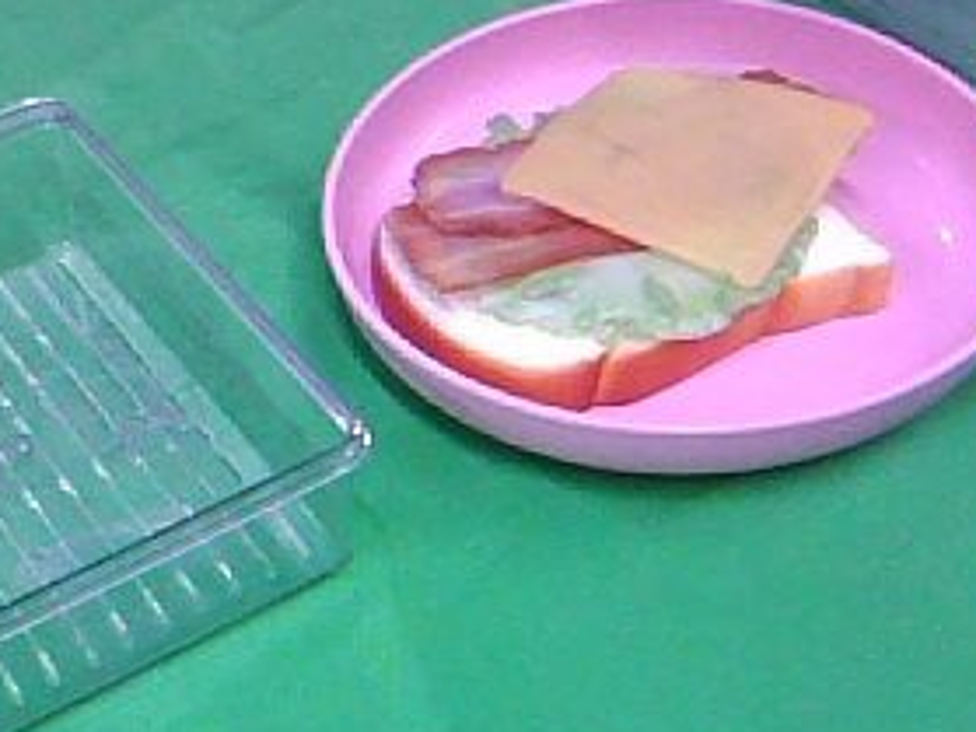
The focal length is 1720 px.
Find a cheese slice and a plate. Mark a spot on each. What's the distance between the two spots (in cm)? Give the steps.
Cheese slice: pixel (697, 166), depth ≈ 51.9 cm
Plate: pixel (939, 183), depth ≈ 53.9 cm
Difference across the image ≈ 7.9 cm
Depth difference = 53.9 − 51.9 = 2.0 cm
Straight-line distance = √(difference across the image² + depth difference²) = √(7.9² + 2.0²) = 8.1 cm
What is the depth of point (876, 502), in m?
0.471
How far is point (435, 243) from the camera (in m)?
0.507
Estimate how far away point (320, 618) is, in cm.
46.0
